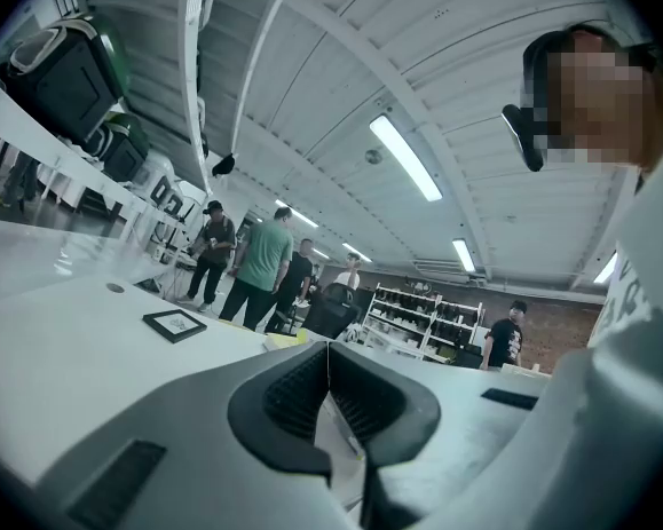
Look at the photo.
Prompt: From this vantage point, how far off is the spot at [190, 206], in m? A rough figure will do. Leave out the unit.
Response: 2.0

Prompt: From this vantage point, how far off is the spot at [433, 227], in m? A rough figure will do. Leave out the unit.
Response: 3.0

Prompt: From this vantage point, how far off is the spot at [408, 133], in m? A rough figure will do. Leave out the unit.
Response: 1.4

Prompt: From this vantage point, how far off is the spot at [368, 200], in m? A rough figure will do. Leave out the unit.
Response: 3.1

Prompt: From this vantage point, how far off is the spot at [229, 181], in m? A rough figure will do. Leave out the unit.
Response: 3.9

